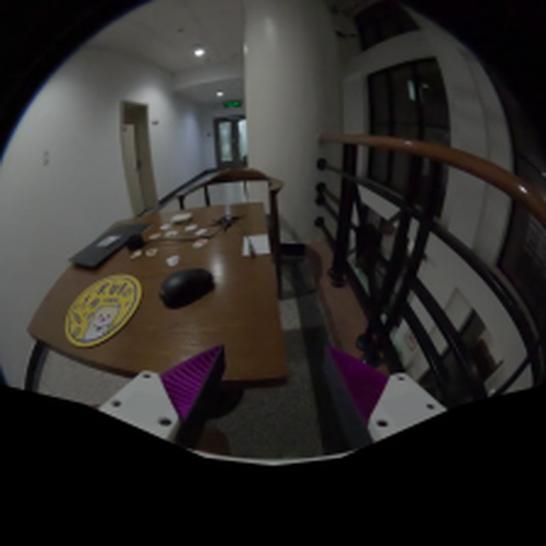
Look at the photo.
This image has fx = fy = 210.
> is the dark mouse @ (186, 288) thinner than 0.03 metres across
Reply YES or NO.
NO
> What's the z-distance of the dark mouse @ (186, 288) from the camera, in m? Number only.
0.352
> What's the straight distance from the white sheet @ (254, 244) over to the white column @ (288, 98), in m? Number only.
1.364
